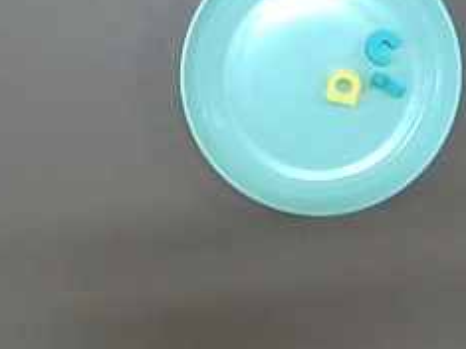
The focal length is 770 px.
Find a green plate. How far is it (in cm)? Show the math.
Pixel: (264, 22)
Opposite edges: (179, 76), (463, 76)
Size in the image = 463 - 179 = 284 px
Physical size ≈ 19.9 cm
Distance = focal length · physical size / size in the image = 770 · 19.9 / 284 = 54.0 cm
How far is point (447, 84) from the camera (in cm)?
54.3
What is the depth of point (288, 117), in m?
0.560
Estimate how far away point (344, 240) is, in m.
0.578
